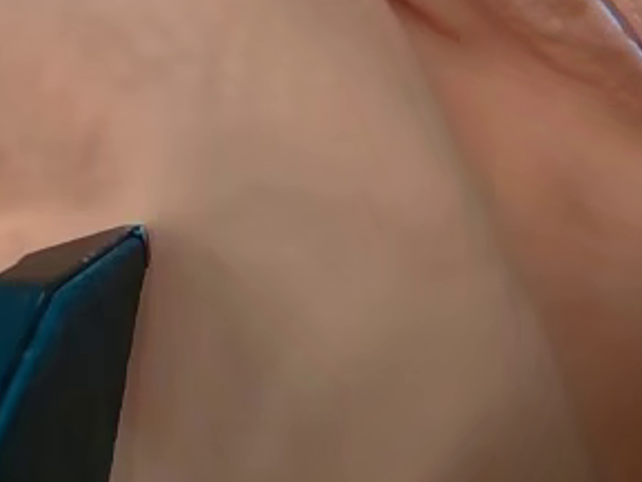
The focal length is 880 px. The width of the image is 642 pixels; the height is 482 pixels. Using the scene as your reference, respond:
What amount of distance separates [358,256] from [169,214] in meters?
0.023

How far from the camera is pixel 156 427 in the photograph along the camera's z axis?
0.318ft

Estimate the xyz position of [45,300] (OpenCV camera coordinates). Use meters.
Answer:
(-0.024, 0.005, 0.077)

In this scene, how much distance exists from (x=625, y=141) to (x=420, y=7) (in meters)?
0.030

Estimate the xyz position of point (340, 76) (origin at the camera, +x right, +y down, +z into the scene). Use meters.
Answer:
(0.002, -0.019, 0.102)

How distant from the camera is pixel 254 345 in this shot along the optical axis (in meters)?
0.097

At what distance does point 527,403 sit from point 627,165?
3.3cm

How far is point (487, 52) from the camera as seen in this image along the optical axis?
108 millimetres

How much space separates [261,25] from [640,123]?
0.047 meters

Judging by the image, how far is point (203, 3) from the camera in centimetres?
10.4

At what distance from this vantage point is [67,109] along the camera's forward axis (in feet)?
0.350

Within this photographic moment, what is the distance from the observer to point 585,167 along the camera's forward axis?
0.104m

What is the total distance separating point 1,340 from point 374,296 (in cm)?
3.9

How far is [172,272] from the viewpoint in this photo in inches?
3.97

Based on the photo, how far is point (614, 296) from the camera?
0.329 ft

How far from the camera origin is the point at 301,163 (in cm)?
10.1

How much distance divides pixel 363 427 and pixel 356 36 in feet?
0.150

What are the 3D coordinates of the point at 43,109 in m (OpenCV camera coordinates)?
(-0.034, -0.016, 0.107)
